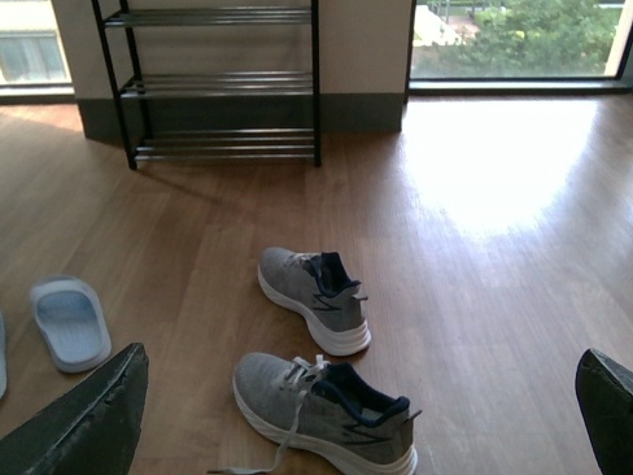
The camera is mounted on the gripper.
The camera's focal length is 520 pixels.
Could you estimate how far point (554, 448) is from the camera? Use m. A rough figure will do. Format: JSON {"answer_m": 0.65}
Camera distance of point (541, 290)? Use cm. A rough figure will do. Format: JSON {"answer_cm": 91}
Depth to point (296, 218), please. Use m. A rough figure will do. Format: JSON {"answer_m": 1.14}
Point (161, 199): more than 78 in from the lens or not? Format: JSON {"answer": false}
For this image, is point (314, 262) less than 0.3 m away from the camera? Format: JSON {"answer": false}
